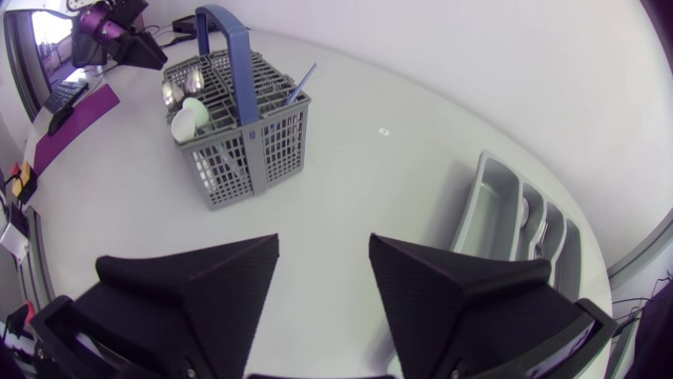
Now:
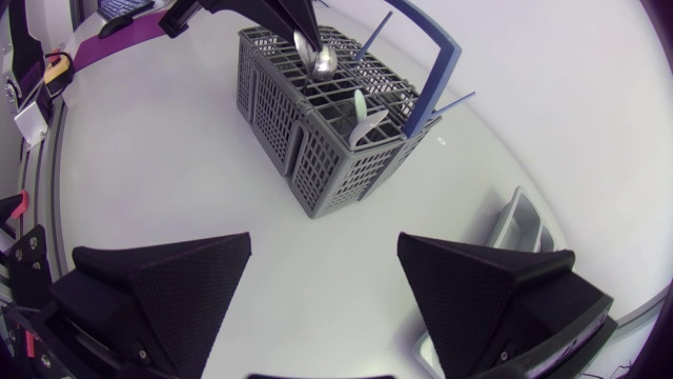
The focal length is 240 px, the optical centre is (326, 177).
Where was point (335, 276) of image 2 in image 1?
[287, 311]
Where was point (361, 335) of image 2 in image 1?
[327, 361]
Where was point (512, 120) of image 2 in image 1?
[464, 78]
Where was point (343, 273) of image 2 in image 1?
[294, 306]
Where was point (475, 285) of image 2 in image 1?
on the gripper
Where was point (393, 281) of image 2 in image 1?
[351, 301]
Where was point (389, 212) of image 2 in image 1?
[333, 230]
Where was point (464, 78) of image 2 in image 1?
[400, 52]
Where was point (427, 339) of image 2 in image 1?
[394, 356]
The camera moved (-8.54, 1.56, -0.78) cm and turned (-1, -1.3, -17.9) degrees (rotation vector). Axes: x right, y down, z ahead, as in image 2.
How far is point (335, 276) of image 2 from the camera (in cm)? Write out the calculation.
In image 1: (287, 311)
Lens distortion: too large to triangulate
Estimated depth ≈ 23.1 cm
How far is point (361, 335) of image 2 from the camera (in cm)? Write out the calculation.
In image 1: (327, 361)
Lens distortion: too large to triangulate
Estimated depth ≈ 20.0 cm
